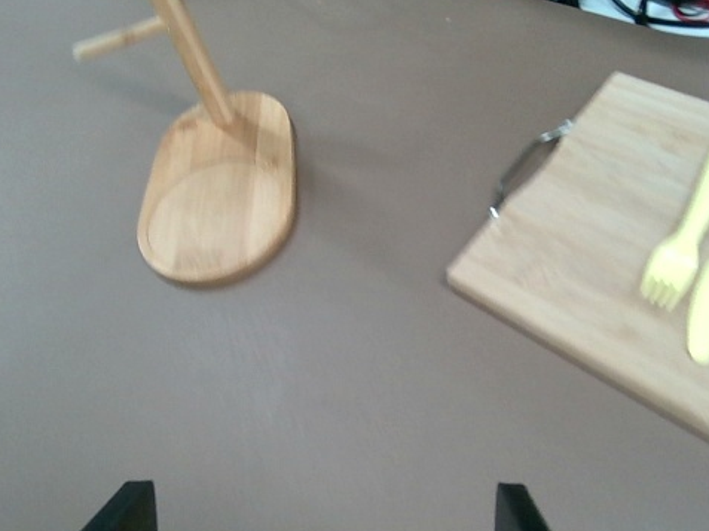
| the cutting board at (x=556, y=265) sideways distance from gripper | 14.2 centimeters to the right |
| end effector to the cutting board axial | 23.3 centimeters |
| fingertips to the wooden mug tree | 36.2 centimeters |
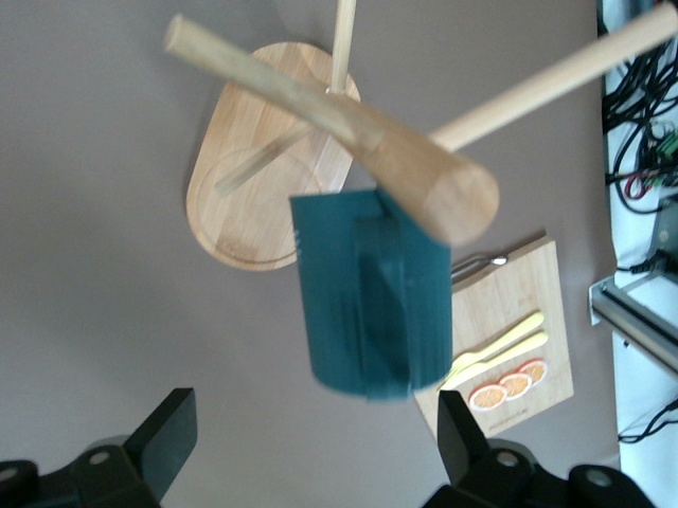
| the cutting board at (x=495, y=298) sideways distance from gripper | 20.5 centimeters to the right |
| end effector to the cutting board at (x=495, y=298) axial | 35.9 centimeters |
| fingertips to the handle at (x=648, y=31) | 17.8 centimeters |
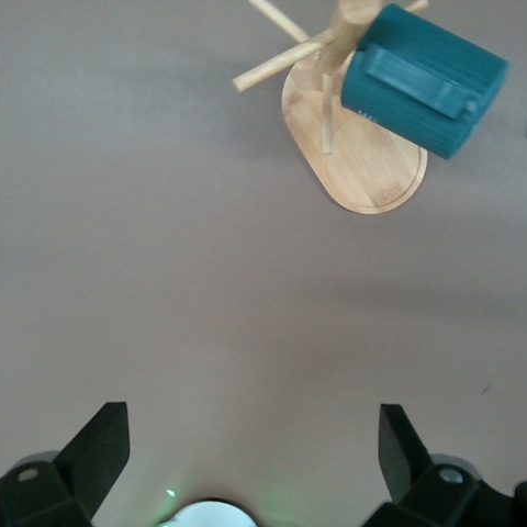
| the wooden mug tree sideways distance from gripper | 12.2 centimeters to the right |
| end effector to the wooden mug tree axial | 39.3 centimeters |
